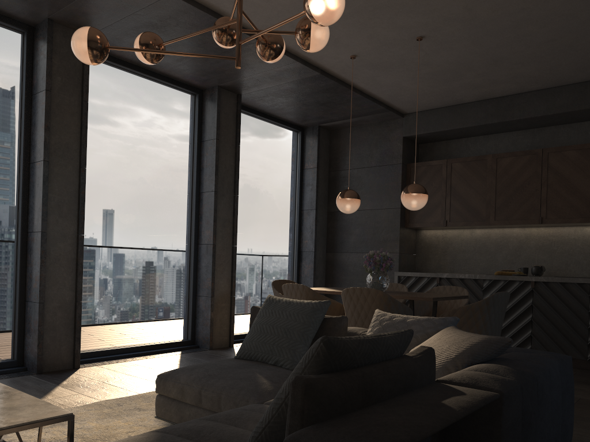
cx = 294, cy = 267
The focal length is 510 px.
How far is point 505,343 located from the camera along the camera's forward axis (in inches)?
86.5

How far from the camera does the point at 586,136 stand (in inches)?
230

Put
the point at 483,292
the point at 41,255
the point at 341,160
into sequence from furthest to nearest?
the point at 341,160 > the point at 483,292 > the point at 41,255

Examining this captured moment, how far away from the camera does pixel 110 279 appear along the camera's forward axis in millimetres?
5123

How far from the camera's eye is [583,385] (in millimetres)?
4545

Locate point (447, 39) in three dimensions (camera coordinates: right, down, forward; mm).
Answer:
(1363, -2043, 4551)

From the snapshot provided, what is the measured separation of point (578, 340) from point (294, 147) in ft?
14.3

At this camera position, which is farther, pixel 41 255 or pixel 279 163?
pixel 279 163

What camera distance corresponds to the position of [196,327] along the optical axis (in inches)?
233

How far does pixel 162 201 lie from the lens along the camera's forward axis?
5.58m

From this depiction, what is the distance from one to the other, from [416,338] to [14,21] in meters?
4.23

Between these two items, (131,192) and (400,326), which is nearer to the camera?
(400,326)

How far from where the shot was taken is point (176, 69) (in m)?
5.33

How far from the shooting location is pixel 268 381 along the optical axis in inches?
105

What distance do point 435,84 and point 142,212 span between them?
351 cm

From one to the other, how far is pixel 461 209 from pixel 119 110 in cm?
416

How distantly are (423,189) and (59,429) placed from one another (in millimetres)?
3320

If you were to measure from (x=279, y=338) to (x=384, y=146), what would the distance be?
182 inches

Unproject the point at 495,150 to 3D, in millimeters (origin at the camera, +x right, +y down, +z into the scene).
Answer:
(2557, -1493, 6480)

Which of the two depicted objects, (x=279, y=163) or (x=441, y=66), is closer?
(x=441, y=66)

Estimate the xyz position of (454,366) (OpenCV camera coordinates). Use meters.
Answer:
(0.69, 0.43, 2.19)

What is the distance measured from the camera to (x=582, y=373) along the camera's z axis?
5109 mm

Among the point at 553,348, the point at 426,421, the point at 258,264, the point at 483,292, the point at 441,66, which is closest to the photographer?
the point at 426,421
